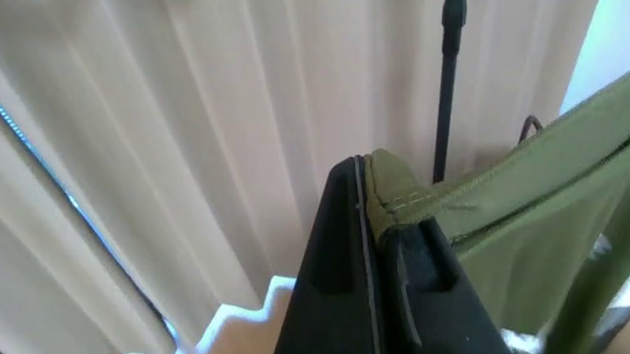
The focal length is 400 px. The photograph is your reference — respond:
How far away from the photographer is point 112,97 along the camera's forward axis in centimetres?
68.6

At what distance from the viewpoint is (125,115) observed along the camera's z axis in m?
0.710

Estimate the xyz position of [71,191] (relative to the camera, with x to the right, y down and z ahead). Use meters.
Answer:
(-0.409, 0.024, 0.696)

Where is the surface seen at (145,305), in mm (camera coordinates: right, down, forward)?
(-390, 295, 938)

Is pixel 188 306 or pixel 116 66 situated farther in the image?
pixel 188 306

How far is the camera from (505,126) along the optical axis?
48.76 inches

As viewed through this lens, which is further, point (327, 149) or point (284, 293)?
point (284, 293)

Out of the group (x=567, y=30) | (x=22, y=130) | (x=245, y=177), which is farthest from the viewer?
(x=567, y=30)

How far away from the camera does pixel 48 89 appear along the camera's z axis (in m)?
0.623

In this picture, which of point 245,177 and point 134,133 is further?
point 245,177

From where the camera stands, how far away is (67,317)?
0.924 m

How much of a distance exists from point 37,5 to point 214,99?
291 millimetres

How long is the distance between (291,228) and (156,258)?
1.055 ft

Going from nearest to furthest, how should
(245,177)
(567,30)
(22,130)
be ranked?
1. (22,130)
2. (245,177)
3. (567,30)

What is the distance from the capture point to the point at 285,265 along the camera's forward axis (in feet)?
3.743

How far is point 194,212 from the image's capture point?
870 mm

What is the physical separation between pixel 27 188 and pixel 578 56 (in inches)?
56.01

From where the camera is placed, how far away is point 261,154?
0.871m

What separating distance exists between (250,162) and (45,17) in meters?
0.426

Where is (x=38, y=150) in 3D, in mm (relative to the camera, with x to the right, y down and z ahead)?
(-420, -40, 635)

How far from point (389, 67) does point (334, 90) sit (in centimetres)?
13.5

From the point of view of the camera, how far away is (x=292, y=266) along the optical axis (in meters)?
1.152

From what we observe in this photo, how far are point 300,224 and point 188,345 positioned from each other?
45.6cm
